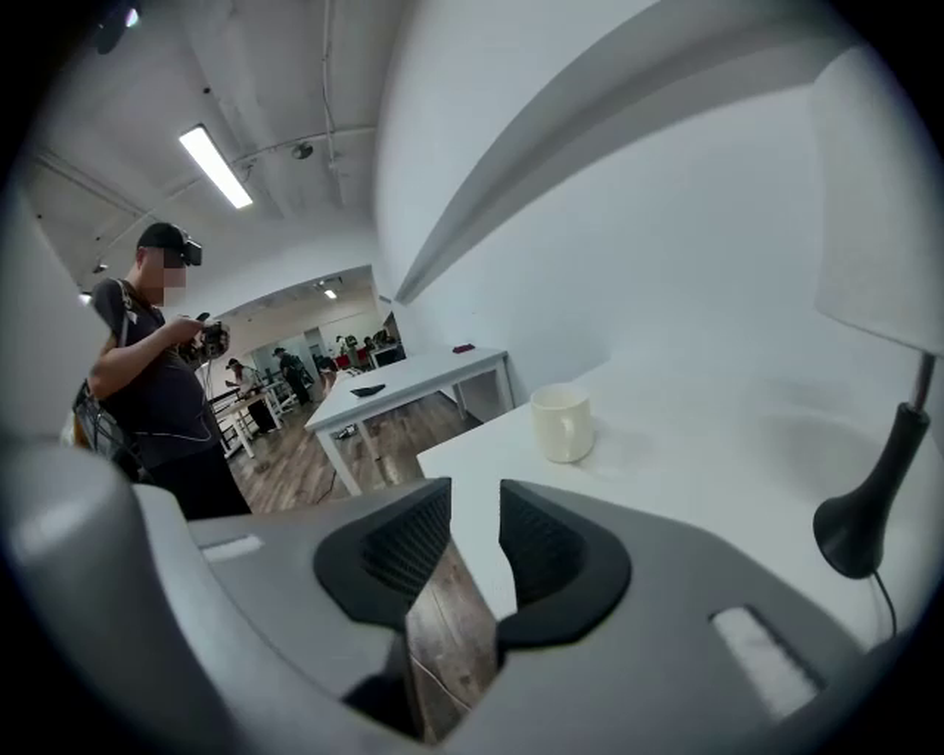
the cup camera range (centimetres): 26.7
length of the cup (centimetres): 11.5
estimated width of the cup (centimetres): 7.9
